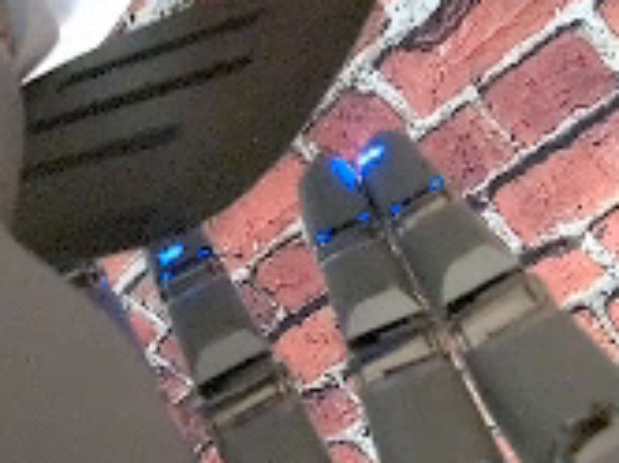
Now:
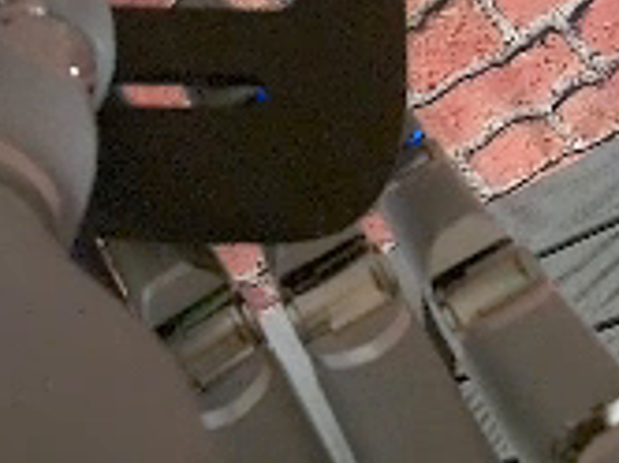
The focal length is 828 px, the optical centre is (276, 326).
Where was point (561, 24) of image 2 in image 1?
out of view
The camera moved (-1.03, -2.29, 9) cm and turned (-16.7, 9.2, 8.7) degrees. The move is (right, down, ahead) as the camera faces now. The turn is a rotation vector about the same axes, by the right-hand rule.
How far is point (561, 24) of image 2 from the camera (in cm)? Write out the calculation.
Match in image 1: out of view, so can't triangulate
Depth ≈ 65.2 cm
